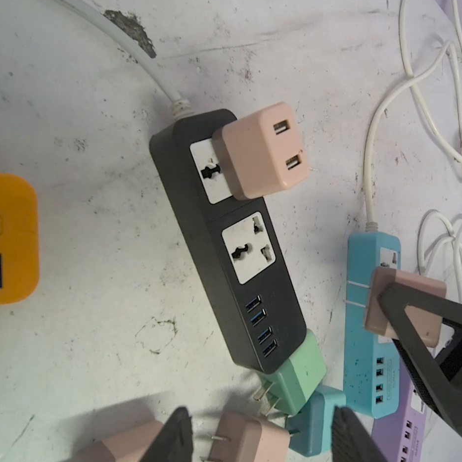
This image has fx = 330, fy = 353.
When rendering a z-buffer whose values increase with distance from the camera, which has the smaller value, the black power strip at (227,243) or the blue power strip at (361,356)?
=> the black power strip
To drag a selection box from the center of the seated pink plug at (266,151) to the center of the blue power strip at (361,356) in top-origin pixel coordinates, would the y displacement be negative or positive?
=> positive
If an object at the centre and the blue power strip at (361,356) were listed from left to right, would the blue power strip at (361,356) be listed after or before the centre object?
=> after
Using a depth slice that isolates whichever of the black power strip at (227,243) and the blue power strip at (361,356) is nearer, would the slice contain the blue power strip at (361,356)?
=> no
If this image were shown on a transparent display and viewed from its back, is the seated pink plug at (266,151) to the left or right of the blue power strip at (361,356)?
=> right
